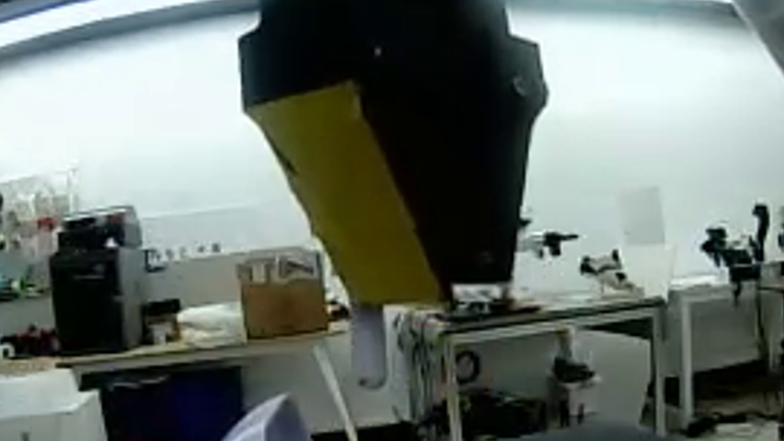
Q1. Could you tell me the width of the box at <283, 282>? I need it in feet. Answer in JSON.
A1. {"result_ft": 1.1}

